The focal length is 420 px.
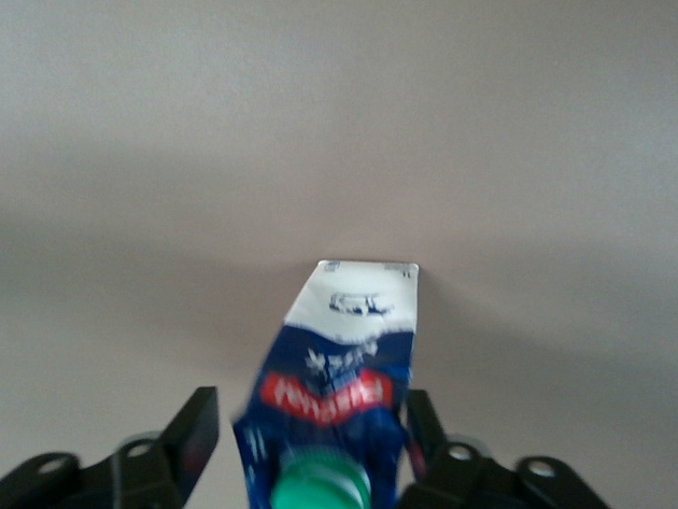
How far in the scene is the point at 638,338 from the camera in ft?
0.950

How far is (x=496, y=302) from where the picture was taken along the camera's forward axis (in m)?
0.302

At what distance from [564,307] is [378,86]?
20.3cm

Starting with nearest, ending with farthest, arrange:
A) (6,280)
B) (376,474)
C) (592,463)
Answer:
(376,474) → (592,463) → (6,280)

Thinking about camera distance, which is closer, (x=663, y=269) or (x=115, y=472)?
(x=115, y=472)

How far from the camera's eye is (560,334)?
29.9 cm

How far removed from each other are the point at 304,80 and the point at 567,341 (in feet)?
0.873

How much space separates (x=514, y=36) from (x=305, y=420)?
0.261 m

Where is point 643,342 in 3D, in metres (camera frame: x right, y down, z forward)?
(0.215, 0.063, 0.290)

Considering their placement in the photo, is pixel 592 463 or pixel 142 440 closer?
pixel 142 440

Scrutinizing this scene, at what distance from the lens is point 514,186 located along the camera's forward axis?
0.924ft

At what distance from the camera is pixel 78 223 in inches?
13.73

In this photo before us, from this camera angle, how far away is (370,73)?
28.1 cm

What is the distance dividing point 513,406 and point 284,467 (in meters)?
0.249

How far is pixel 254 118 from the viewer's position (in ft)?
0.992

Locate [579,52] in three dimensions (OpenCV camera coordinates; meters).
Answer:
(0.150, -0.127, 0.257)

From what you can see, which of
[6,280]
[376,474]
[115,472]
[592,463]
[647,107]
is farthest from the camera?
[6,280]

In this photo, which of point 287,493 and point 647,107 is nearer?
point 287,493

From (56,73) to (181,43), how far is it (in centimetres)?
10.8

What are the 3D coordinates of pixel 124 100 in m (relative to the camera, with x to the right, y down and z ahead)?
(-0.164, -0.117, 0.317)

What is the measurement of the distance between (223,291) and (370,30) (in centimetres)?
22.2

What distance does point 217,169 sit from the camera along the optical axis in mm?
316

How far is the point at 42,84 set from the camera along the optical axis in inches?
12.82
